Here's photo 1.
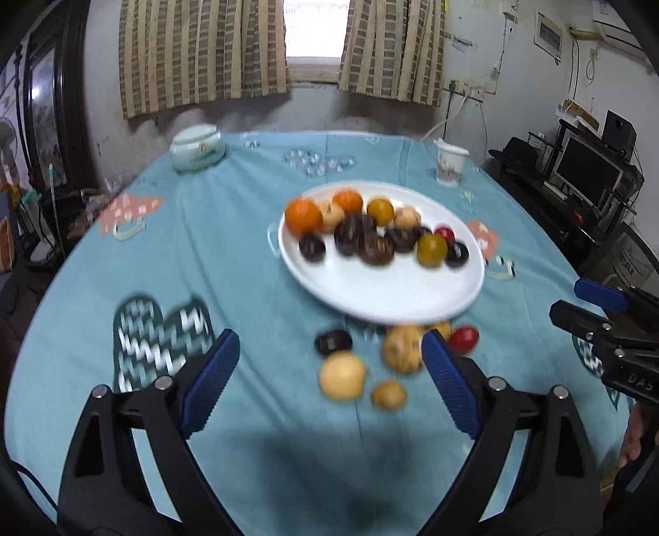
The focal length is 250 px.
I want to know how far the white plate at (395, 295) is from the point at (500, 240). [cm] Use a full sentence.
The segment joining the white plate at (395, 295) and the point at (500, 240) has a length of 22.0 centimeters.
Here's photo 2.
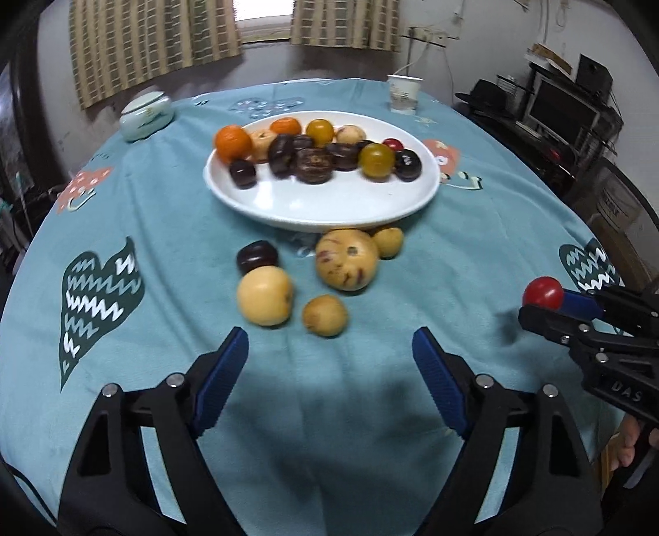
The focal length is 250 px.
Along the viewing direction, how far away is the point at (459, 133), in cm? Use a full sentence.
In camera coordinates, the point at (459, 133) has a depth of 37.2 centimeters.
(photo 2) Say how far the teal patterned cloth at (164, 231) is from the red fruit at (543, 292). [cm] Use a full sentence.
The distance from the teal patterned cloth at (164, 231) to the red fruit at (543, 292) is 31.8 centimeters.
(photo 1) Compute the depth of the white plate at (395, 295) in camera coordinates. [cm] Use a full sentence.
The white plate at (395, 295) has a depth from the camera of 26.4 centimeters.
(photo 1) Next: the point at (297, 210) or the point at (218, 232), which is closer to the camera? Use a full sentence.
Of the point at (297, 210) and the point at (218, 232), the camera is closer to the point at (297, 210).
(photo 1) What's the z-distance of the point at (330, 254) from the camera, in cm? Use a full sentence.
The estimated depth of the point at (330, 254) from the camera is 30.3 centimeters.
